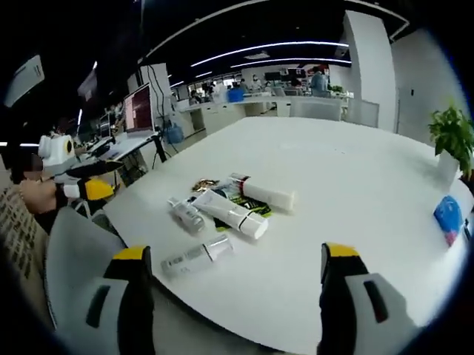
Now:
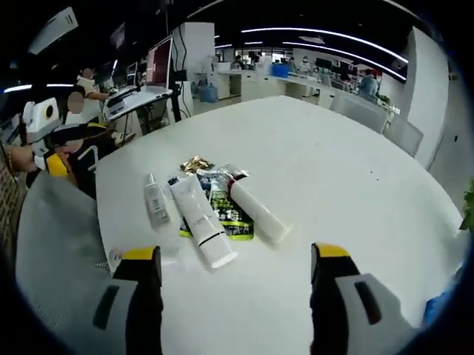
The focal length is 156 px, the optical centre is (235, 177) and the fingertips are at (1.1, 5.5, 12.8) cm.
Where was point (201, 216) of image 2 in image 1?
[228, 212]
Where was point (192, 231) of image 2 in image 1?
[228, 222]
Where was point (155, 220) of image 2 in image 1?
[192, 226]
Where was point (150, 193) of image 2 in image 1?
[180, 209]
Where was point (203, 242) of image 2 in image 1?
[240, 224]
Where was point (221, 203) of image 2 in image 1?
[238, 201]
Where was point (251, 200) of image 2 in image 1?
[261, 189]
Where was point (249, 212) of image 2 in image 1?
[261, 199]
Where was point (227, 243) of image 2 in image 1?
[256, 220]
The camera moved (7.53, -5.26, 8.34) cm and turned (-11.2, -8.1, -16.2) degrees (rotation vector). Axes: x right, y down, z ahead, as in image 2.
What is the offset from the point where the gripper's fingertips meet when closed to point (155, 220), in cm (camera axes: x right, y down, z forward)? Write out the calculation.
Match in image 1: (192, 226)
Lens distortion: too large to triangulate
Estimated depth ≈ 21.9 cm
Right of the camera ≈ -12.7 cm
Down from the camera ≈ 6.9 cm
From the fingertips = (right, down, depth) - fingertips = (-12.7, 6.9, 21.9) - (1.1, 5.5, 12.8) = (-13.8, 1.4, 9.1) cm
Between the fingers? no
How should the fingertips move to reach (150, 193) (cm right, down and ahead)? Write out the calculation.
Match in image 1: (180, 209)
Lens distortion: too large to triangulate
Estimated depth ≈ 25.4 cm
Right of the camera ≈ -15.5 cm
Down from the camera ≈ 3.0 cm
From the fingertips = (right, down, depth) - fingertips = (-15.5, 3.0, 25.4) - (1.1, 5.5, 12.8) = (-16.6, -2.5, 12.6) cm
Between the fingers? no
